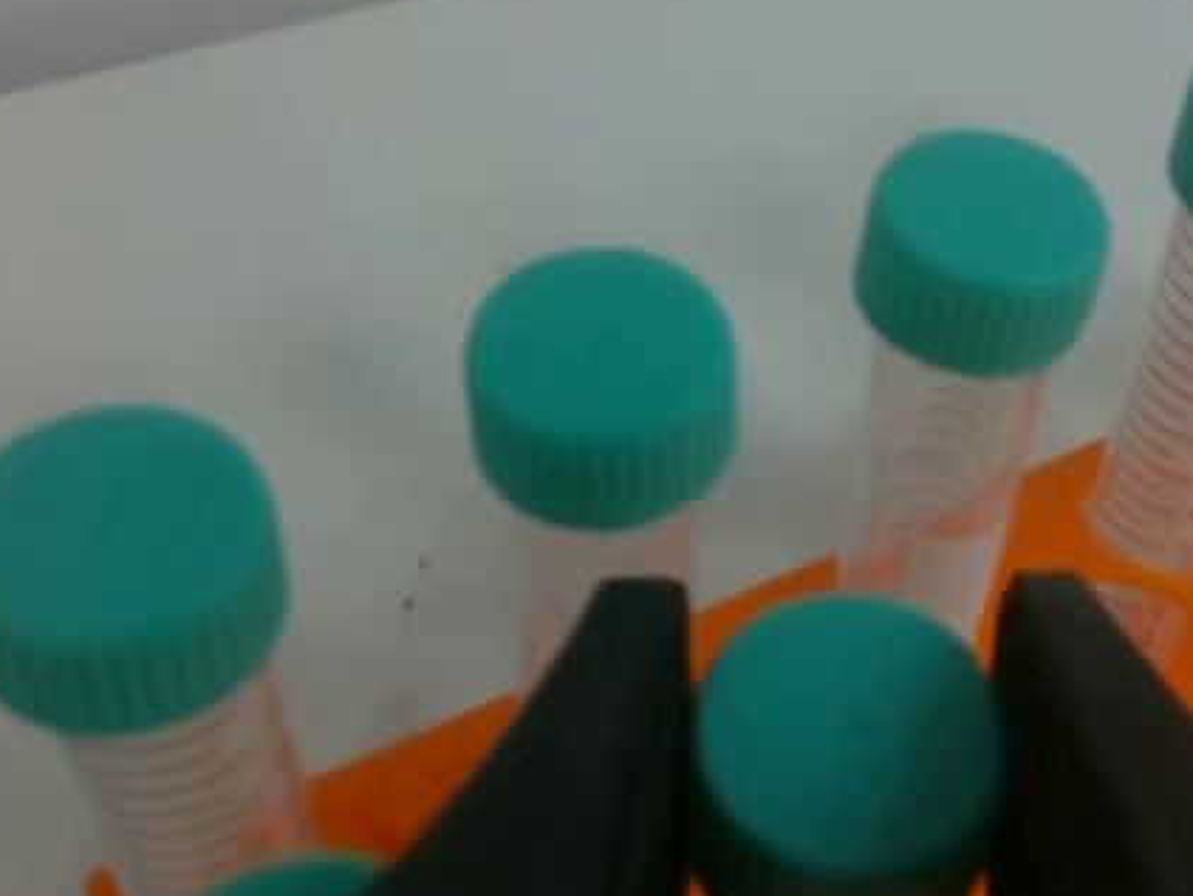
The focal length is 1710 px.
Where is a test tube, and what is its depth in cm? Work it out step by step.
Pixel: (843, 750)
Edges: (699, 773), (999, 773)
Apparent span = 999 − 699 = 300 px
True span ≈ 1.8 cm
Distance = focal length × true span ÷ apparent span = 1710 × 1.8 ÷ 300 = 10.3 cm
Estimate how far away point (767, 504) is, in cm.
30.5
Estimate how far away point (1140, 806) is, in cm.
8.2
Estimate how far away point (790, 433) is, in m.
0.318
